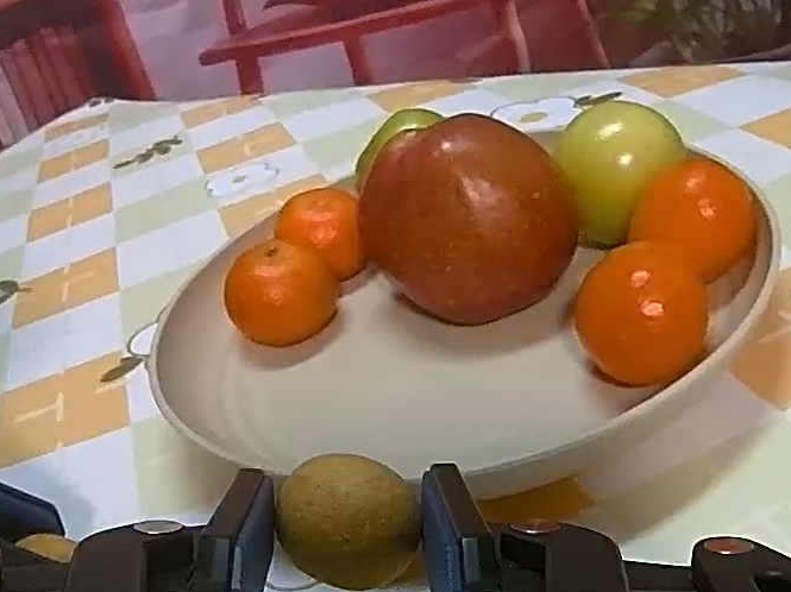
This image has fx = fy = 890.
In the robot's view, is the brown fruit at pixel 470,218 narrower than 200 mm? Return a boolean.
true
Which horizontal direction in the frame leads the cream plate at pixel 390,384 to the apple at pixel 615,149?
right
If the robot picked up the brown fruit at pixel 470,218, which horizontal direction would it need to carry it to reach the apple?
right
In image coordinates, must the apple move up or down to reach the cream plate at pixel 390,384?
down
Ignoring horizontal offset, is the cream plate at pixel 390,384 down or up from the brown fruit at pixel 470,218 in the frame?
down
